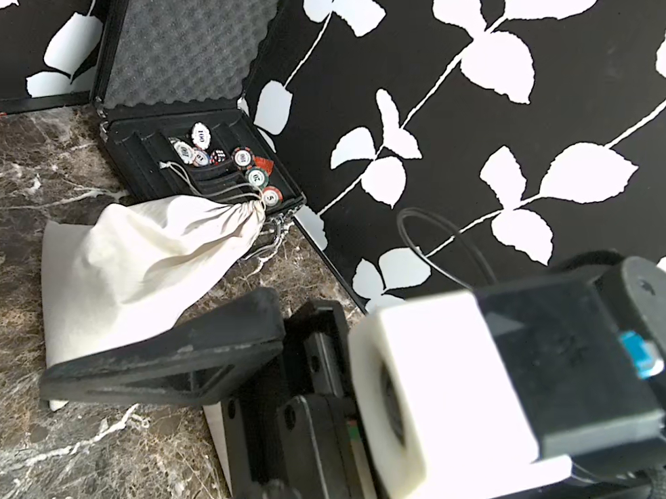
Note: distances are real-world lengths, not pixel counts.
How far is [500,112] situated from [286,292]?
39.3 cm

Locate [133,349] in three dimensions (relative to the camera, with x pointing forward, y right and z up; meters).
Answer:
(0.134, -0.063, -0.029)

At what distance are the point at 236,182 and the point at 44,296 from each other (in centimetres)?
37.5

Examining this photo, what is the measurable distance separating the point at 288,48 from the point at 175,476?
0.655 m

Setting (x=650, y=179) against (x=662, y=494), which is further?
(x=650, y=179)

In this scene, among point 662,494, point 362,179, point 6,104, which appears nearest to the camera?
point 662,494

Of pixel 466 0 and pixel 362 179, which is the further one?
pixel 362 179

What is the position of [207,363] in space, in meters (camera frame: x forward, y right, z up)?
(0.145, -0.042, -0.035)

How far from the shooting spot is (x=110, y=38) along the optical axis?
0.520m

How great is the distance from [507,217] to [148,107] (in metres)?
0.560

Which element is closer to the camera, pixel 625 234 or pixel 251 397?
pixel 251 397

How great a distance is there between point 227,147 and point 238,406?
637 millimetres

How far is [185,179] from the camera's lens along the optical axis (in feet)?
2.109

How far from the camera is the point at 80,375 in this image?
0.127 meters

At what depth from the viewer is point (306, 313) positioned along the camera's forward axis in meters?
0.170

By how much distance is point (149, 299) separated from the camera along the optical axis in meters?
0.422

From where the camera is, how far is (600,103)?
641 millimetres

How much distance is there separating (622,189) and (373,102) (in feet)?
1.191

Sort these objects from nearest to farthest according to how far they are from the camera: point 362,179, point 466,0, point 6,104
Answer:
point 6,104, point 466,0, point 362,179

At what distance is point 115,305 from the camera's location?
0.393 meters

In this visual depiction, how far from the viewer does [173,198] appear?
49.7 centimetres

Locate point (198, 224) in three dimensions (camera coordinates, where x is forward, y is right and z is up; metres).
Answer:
(0.503, -0.157, 0.027)

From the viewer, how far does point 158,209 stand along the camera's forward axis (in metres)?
0.477
